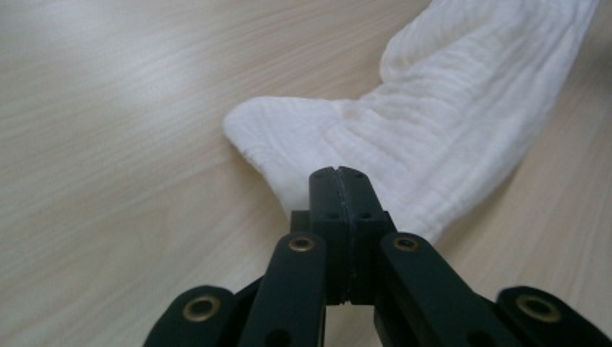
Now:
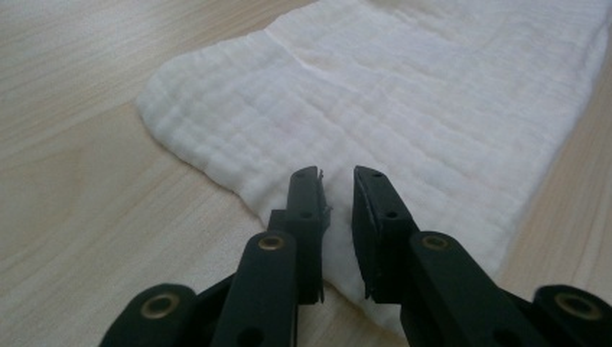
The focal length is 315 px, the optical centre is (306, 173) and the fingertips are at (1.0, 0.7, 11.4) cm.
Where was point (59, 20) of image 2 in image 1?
[151, 107]
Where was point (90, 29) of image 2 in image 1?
[174, 114]
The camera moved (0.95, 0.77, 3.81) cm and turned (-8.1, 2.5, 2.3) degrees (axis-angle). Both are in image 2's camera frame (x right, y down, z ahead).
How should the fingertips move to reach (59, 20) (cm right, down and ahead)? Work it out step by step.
Same point in image 1: (151, 107)
Lens distortion: small
With the camera's turn undone = (151, 107) rotated by (8.1, -2.5, -2.3) degrees = (123, 64)
Shift in x = 123 - 59 = 64 px
Pixels from centre = 123 - 306 = -183 px
Depth = (focal length * move right - pixels from centre * move ahead) / shift = (315 * 0.95 - (-183) * 3.81) / 64 = (299.25 - (-697.23)) / 64 = 996.48 / 64 = 15.6 cm
Right of the camera ~ -12.4 cm
Down from the camera ~ -7.7 cm
From the fingertips = (right, down, depth) - fingertips = (-12.4, -7.7, 15.6) - (1.0, 0.7, 11.4) = (-13.4, -8.4, 4.2) cm
Between the fingers? no
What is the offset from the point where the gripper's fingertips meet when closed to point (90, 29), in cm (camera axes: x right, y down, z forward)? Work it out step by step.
Same point in image 1: (174, 114)
Lens distortion: small
With the camera's turn undone = (174, 114) rotated by (8.1, -2.5, -2.3) degrees = (149, 71)
Shift in x = 149 - 90 = 59 px
Pixels from centre = 149 - 306 = -157 px
Depth = (focal length * move right - pixels from centre * move ahead) / shift = (315 * 0.95 - (-157) * 3.81) / 59 = (299.25 - (-598.17)) / 59 = 897.42 / 59 = 15.2 cm
Right of the camera ~ -10.6 cm
Down from the camera ~ -7.0 cm
From the fingertips = (right, down, depth) - fingertips = (-10.6, -7.0, 15.2) - (1.0, 0.7, 11.4) = (-11.6, -7.7, 3.8) cm
Between the fingers? no
